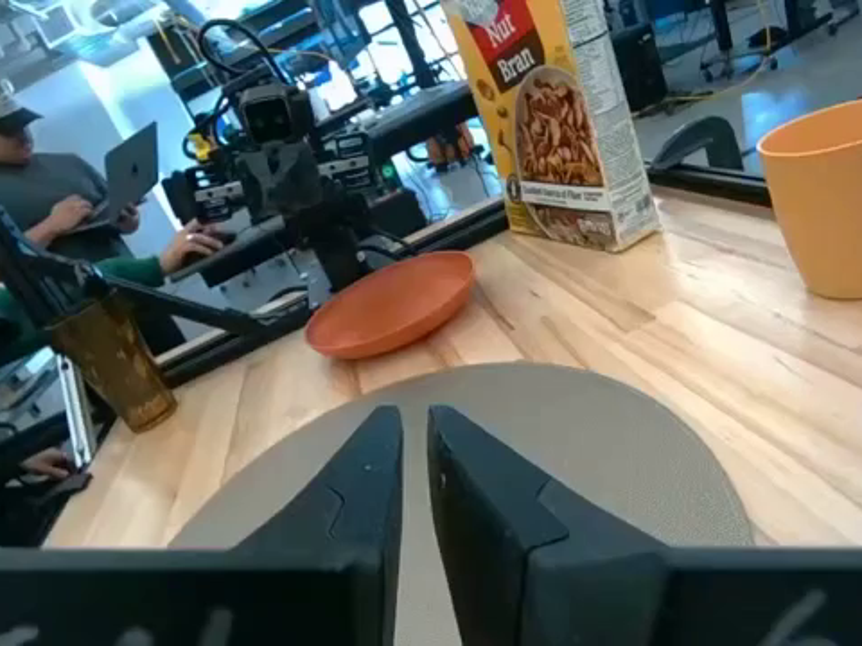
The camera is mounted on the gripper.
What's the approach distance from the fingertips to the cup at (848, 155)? Something like 21.6 cm.
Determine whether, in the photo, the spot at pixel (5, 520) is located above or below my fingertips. In the photo, the spot at pixel (5, 520) is below the fingertips.
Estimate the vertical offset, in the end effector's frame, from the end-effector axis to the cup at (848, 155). It's 3.4 cm up.
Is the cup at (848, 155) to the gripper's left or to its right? Easy: right.
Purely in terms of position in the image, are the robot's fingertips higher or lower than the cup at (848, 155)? In the image, the robot's fingertips appear lower than the cup at (848, 155).
